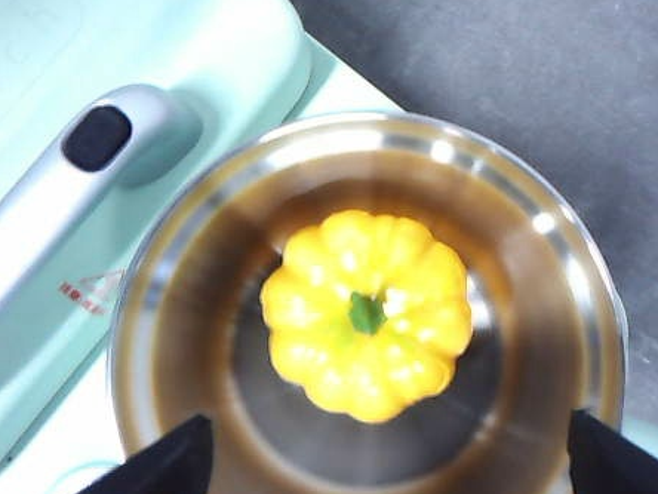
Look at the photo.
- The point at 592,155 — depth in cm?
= 34.3
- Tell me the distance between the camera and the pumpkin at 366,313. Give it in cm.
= 23.2
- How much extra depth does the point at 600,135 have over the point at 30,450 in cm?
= 6.2
